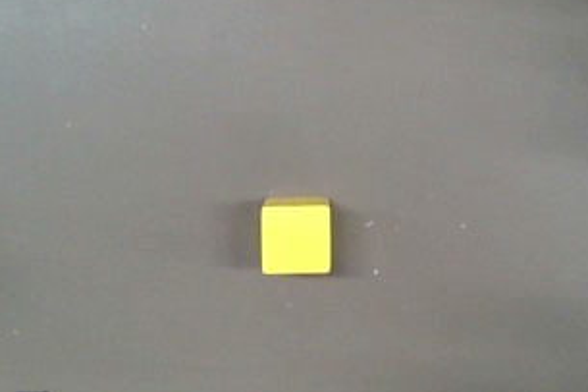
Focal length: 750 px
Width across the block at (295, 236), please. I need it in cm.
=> around 5.3 cm
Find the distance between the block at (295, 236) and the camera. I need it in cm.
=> around 54.2 cm
